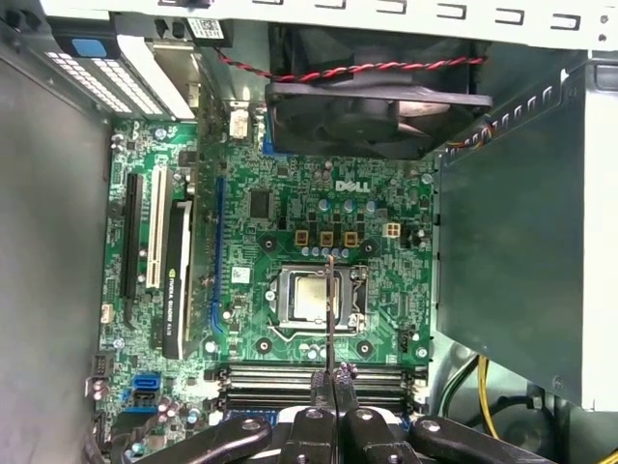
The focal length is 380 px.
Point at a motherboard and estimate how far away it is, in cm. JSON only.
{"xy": [224, 229], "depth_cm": 28.5}
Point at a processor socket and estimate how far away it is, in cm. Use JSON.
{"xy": [296, 295], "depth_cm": 28.0}
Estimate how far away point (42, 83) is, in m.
0.207
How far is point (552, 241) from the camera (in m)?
0.170
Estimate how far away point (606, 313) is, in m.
0.151
